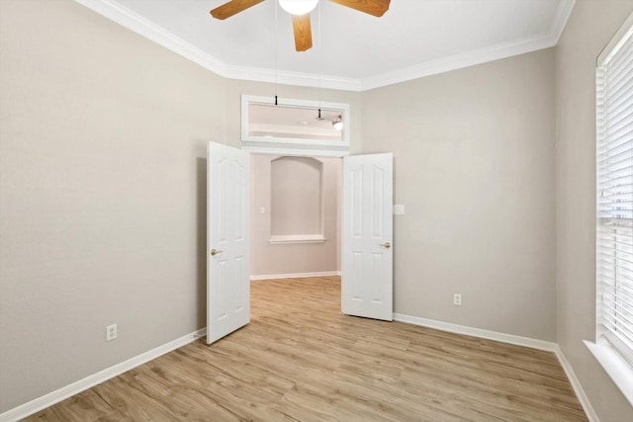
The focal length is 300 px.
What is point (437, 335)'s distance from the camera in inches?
124

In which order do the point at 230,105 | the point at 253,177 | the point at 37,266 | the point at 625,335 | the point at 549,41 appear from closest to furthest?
the point at 625,335, the point at 37,266, the point at 549,41, the point at 230,105, the point at 253,177

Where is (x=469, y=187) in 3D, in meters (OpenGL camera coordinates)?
(1.59, 0.25, -3.17)

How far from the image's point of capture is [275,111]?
4582 mm

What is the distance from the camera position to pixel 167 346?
111 inches

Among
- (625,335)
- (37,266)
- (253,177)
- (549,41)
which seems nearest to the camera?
(625,335)

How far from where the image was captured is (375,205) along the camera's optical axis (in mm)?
3605

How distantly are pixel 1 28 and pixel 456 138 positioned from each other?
12.1 feet

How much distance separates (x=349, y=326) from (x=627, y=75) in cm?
298

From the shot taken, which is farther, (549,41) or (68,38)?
(549,41)

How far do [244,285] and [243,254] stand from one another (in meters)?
0.35

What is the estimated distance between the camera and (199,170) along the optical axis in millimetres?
3176

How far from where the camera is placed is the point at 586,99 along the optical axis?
200 cm

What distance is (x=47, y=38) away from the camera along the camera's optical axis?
2.02m

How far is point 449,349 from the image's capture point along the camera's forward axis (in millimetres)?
2844

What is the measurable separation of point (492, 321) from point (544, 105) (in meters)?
2.13

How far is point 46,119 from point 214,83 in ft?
5.44

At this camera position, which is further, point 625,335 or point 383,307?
point 383,307

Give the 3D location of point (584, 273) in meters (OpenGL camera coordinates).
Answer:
(1.79, -0.42, -2.04)

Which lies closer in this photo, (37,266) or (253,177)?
(37,266)

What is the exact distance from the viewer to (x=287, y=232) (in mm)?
6285

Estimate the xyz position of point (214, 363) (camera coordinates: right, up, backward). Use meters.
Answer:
(-0.88, -1.31, -2.61)

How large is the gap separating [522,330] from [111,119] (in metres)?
4.07
